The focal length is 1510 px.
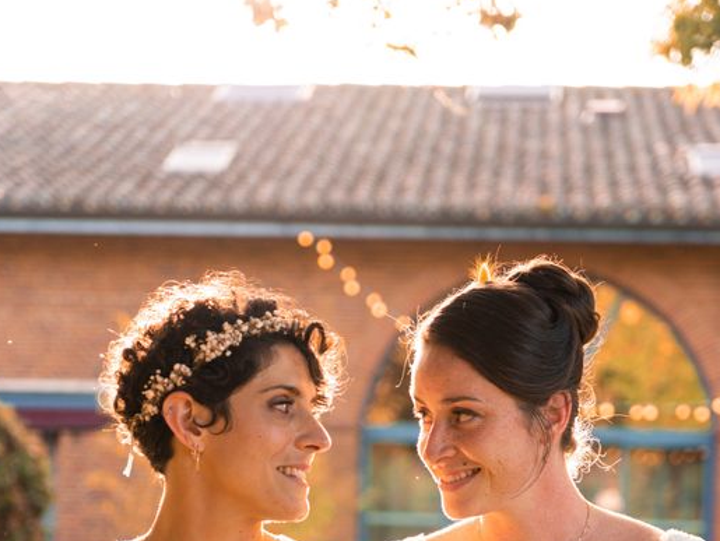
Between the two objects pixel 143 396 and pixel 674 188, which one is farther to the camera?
pixel 674 188

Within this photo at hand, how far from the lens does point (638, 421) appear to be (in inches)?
567

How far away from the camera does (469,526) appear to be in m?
3.53

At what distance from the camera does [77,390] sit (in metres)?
14.9

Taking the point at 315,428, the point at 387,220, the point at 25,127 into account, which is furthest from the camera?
the point at 25,127

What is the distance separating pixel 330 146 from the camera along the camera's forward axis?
16194mm

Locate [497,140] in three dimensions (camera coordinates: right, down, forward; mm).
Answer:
(1489, -1413, 16447)

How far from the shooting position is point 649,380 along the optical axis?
14447mm

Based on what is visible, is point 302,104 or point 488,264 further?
point 302,104

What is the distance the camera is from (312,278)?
48.7ft

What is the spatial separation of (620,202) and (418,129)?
339 centimetres

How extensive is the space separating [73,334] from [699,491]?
20.7 feet

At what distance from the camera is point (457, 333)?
10.6 feet

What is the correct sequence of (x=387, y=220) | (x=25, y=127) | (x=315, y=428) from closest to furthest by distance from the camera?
(x=315, y=428)
(x=387, y=220)
(x=25, y=127)

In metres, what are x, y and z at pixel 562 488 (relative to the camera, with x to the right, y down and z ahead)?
(0.45, 0.48, 3.33)

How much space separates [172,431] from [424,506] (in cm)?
1163

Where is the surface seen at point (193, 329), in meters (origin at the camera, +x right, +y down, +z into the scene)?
(-0.36, 0.13, 3.25)

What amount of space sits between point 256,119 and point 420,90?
2.27 metres

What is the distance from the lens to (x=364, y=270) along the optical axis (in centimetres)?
1460

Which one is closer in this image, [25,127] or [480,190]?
[480,190]

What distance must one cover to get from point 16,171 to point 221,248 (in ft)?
7.89

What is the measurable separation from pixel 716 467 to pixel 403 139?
4.93 m

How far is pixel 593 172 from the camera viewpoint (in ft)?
49.7
